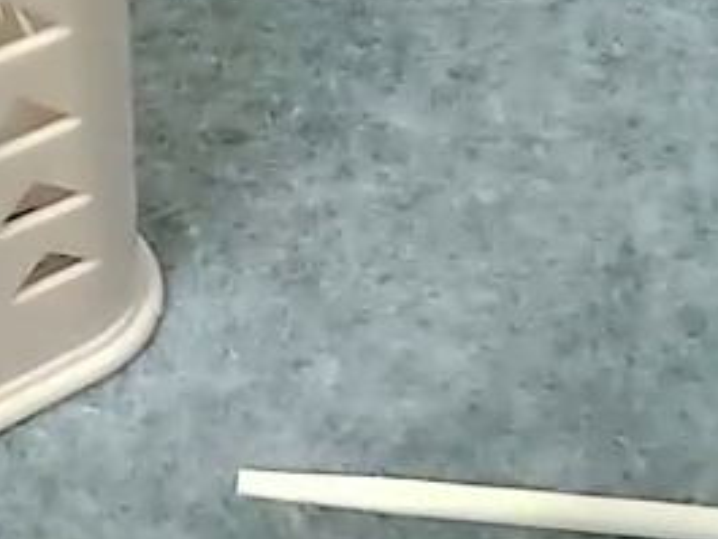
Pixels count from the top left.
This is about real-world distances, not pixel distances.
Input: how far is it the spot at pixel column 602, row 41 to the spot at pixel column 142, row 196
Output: 3.5 in
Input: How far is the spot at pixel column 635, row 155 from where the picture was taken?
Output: 8.7 in
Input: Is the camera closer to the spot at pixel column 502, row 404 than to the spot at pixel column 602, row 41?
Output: Yes
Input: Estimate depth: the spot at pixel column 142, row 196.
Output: 8.2 in
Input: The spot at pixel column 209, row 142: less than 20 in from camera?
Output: Yes
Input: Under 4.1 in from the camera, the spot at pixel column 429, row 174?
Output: No
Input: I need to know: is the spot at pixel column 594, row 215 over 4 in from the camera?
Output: Yes
